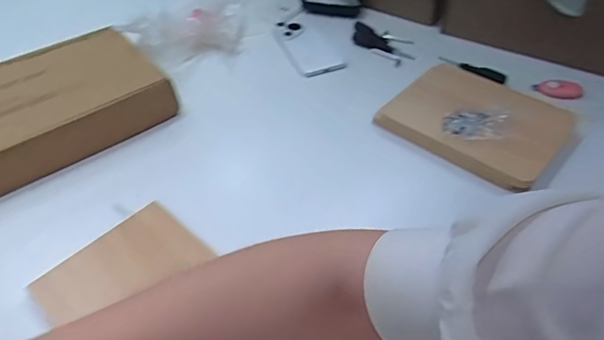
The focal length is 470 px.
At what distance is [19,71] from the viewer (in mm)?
627

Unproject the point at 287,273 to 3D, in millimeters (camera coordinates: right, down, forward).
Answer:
(-10, 67, 305)

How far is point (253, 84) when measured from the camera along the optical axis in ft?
2.386

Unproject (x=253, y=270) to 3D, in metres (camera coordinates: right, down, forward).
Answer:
(-0.032, 0.066, 0.306)

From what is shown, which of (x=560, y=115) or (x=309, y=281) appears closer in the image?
(x=309, y=281)

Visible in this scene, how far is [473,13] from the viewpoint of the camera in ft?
2.985

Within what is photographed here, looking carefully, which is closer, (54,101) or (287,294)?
(287,294)

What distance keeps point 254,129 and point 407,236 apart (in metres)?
0.461

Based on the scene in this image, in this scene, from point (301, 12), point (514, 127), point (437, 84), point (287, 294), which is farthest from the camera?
point (301, 12)

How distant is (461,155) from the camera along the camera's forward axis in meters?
0.555

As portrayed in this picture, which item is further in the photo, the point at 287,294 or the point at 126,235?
the point at 126,235

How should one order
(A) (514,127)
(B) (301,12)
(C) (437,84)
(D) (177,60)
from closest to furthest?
(A) (514,127) → (C) (437,84) → (D) (177,60) → (B) (301,12)

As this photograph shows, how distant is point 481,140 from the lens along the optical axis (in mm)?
562

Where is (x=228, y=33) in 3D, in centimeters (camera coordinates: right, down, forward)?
(-11.7, -21.9, 75.2)

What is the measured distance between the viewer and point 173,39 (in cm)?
73.5

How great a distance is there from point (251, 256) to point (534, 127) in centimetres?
44.6

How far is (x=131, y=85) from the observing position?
58.9 centimetres

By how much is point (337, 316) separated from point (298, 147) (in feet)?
1.475

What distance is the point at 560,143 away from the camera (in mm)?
580

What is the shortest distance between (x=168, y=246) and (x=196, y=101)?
31.6 cm

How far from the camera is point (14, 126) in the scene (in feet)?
1.857

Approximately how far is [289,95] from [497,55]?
1.226 feet

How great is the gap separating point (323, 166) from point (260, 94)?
149 millimetres
